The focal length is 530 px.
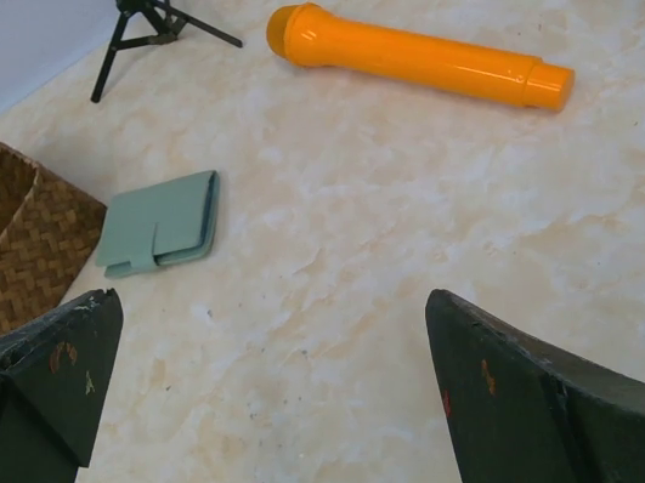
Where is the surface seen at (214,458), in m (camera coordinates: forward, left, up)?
(0.335, 0.070, -0.139)

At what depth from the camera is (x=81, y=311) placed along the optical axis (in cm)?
11.8

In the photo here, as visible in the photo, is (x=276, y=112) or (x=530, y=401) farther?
(x=276, y=112)

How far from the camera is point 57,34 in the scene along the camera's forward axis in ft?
1.97

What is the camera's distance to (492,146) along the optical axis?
0.35 metres

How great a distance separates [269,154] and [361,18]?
0.14m

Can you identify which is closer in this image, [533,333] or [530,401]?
[530,401]

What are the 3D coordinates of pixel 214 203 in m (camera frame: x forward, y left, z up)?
(0.422, 0.089, 0.031)

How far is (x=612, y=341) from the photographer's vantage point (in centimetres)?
27.6

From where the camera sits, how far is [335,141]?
1.308 feet

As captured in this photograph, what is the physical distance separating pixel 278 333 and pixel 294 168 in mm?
129

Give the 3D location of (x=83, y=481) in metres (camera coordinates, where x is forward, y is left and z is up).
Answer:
(0.367, 0.172, -0.172)

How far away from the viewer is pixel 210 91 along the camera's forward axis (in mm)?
483

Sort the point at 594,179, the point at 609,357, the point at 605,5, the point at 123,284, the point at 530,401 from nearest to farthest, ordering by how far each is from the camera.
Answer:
1. the point at 530,401
2. the point at 609,357
3. the point at 594,179
4. the point at 605,5
5. the point at 123,284

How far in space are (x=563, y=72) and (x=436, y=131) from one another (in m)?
0.08

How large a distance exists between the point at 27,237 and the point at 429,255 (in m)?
0.32

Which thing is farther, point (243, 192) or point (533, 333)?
point (243, 192)

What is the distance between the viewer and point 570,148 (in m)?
0.33

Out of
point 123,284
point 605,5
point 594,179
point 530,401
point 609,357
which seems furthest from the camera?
point 123,284

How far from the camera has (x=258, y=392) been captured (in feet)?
1.12

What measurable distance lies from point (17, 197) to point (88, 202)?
9.7 cm

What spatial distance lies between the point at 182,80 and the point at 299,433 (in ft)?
1.17

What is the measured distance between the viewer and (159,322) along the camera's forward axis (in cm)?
39.6
